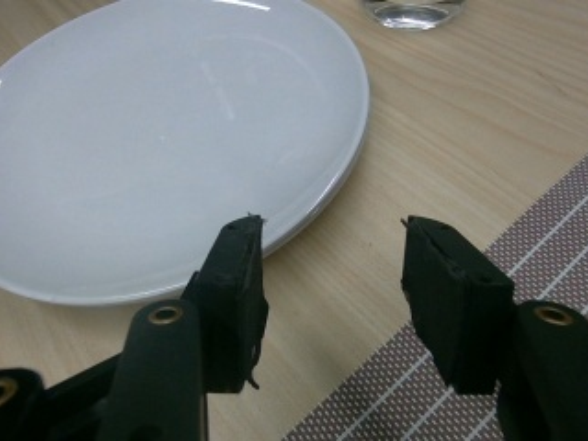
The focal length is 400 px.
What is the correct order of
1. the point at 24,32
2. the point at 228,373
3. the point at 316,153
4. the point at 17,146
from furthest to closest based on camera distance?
the point at 24,32
the point at 17,146
the point at 316,153
the point at 228,373

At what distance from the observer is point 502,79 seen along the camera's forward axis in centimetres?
20.4

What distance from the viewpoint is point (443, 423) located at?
0.415ft

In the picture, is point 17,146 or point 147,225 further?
point 17,146

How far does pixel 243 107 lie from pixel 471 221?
0.124 m

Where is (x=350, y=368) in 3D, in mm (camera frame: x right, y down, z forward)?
(20, 52, 139)

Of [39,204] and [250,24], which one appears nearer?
[39,204]

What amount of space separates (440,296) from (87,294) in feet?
0.390

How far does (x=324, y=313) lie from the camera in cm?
15.1

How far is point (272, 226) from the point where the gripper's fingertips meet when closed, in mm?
40

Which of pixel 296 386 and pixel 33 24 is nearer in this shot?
pixel 296 386

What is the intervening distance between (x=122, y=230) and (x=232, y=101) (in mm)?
88

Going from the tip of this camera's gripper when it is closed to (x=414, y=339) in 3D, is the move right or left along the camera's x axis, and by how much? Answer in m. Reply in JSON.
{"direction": "right", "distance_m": 0.033}

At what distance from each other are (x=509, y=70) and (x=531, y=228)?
0.097 m

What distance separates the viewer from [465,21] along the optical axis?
23.4cm

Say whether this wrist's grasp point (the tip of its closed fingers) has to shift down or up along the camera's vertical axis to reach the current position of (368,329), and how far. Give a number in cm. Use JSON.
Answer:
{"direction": "down", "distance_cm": 3.4}

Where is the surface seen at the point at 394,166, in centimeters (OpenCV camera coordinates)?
(4.6, -2.5, 18.3)

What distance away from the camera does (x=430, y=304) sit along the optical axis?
0.080 metres

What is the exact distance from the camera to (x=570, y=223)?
158 mm

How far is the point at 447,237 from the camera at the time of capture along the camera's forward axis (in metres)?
0.082

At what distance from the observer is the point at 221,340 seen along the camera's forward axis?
0.072 m

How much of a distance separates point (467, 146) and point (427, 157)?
0.066 feet

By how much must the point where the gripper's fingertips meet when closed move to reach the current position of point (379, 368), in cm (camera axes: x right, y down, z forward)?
(1.9, 4.5, 2.6)

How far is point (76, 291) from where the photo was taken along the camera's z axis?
5.58 inches

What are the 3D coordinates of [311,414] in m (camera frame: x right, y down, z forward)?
(0.006, 0.065, 0.133)

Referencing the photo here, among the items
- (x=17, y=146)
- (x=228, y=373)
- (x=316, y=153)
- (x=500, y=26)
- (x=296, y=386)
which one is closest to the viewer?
(x=228, y=373)

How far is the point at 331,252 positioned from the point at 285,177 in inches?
1.57
